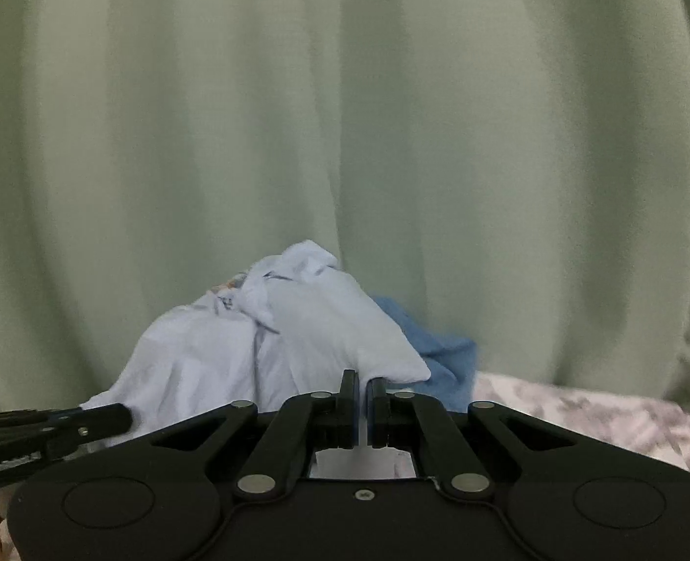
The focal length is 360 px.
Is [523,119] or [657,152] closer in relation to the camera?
[657,152]

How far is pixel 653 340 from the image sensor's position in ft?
0.868

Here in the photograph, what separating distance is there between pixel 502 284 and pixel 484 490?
32.9 centimetres

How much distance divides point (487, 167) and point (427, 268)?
12.7 cm

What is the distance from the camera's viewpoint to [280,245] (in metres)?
0.485

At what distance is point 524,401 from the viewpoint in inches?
13.44

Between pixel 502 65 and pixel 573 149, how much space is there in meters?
0.102

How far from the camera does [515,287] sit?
345 mm

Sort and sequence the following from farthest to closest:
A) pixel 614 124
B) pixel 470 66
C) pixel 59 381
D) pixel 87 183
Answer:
pixel 87 183 > pixel 59 381 > pixel 470 66 > pixel 614 124

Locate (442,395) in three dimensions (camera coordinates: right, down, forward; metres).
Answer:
(0.093, 0.111, 0.333)

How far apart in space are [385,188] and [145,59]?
1.178ft

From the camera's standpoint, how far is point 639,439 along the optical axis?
0.240m

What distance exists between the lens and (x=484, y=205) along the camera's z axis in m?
0.326

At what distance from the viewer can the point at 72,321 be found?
38.6 centimetres

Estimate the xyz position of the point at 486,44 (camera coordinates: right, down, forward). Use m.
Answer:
(0.126, -0.219, 0.268)

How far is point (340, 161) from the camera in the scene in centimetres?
42.1

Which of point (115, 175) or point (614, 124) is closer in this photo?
point (614, 124)

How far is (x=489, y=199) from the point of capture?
322mm

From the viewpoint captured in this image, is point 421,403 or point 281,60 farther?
point 281,60

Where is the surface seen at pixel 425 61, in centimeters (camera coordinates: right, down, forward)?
(7.4, -20.8, 29.7)

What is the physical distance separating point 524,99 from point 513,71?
0.028 metres

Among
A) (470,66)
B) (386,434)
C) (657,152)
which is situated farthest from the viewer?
(470,66)

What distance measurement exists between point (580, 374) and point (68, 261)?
0.632 m
